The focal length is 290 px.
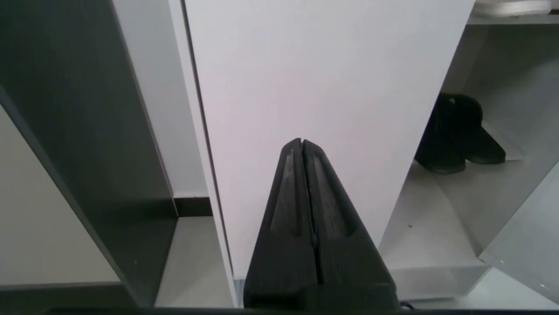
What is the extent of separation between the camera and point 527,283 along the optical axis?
0.480 m

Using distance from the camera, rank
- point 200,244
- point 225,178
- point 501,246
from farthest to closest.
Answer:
point 200,244
point 501,246
point 225,178

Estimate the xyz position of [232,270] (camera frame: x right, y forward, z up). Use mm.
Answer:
(-79, 488, -186)

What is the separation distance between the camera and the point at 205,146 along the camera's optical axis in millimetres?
309

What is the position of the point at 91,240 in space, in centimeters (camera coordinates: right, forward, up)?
(-27.3, 41.1, -11.4)

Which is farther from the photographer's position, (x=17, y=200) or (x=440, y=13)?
(x=17, y=200)

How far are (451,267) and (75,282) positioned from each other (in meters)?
0.670

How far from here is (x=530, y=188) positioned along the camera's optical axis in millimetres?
427

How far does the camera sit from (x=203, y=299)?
1.962 feet

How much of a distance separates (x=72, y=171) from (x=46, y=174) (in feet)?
0.095

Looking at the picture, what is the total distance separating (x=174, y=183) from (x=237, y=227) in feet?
1.164

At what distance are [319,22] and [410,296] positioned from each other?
0.606m

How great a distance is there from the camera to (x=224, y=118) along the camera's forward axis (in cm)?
29.0

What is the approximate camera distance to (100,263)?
1.470 feet

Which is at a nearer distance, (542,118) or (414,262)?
(542,118)

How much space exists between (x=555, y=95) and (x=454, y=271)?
1.122 ft

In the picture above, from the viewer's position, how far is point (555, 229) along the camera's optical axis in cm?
42.1

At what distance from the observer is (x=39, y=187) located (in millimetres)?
341

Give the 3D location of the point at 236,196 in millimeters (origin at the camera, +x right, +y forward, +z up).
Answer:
(-54, 363, -44)

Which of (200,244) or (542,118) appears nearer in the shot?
(542,118)

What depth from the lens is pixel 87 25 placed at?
1.266 feet

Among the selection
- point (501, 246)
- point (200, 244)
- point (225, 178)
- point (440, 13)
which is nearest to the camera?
point (440, 13)

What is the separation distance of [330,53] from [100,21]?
364mm
